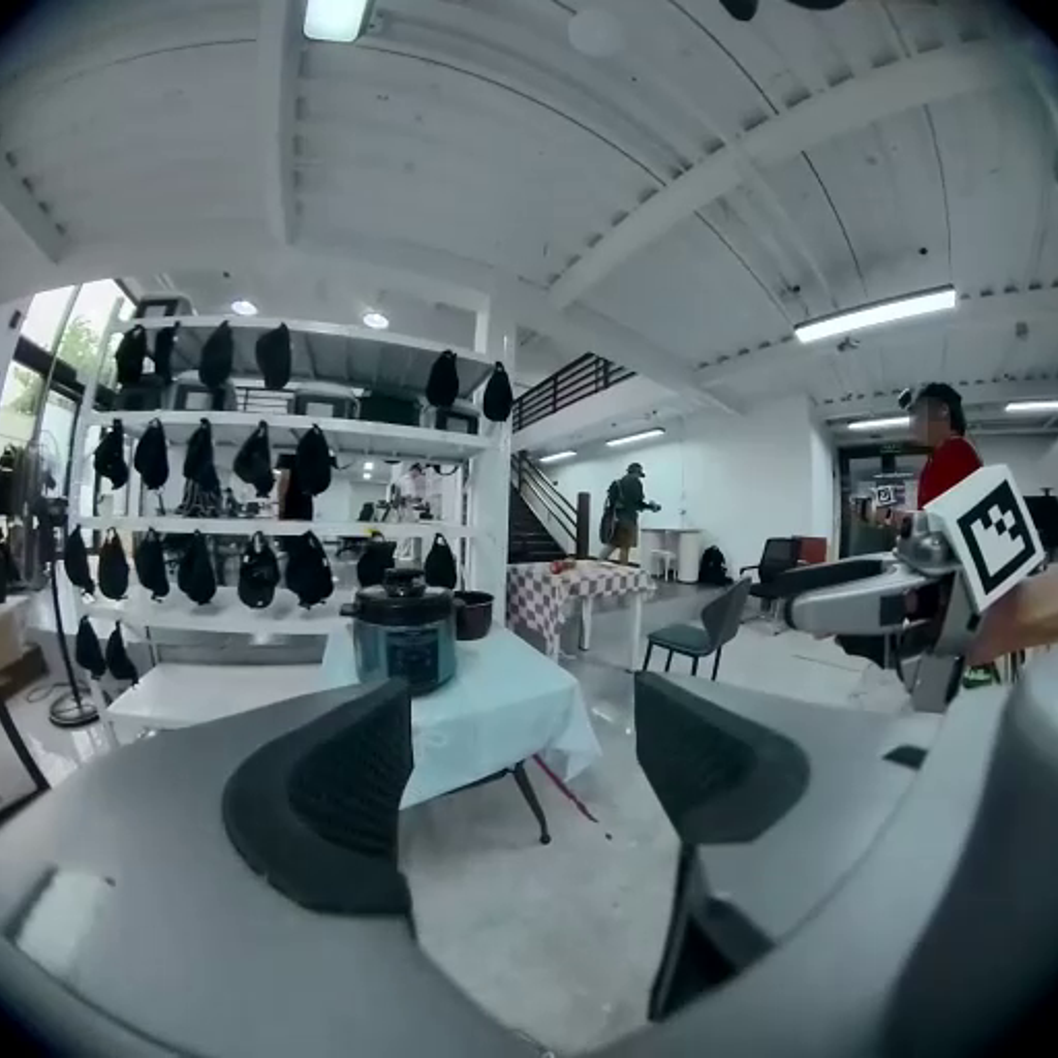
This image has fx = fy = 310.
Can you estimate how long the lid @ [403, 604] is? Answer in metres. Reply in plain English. Roughly 0.221 m at its longest.
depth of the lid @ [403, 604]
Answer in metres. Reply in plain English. 0.639 m or so.
